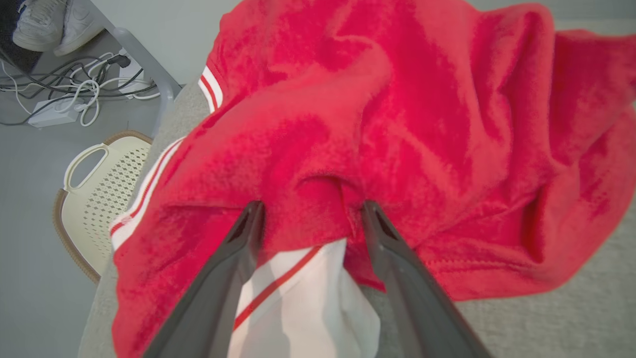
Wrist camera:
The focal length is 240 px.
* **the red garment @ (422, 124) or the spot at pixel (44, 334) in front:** red garment @ (422, 124)
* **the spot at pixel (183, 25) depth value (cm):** 45.5
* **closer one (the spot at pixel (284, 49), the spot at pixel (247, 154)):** spot at pixel (247, 154)
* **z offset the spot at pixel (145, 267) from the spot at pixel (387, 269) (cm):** 3.5
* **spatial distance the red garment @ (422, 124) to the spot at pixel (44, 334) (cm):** 87.5
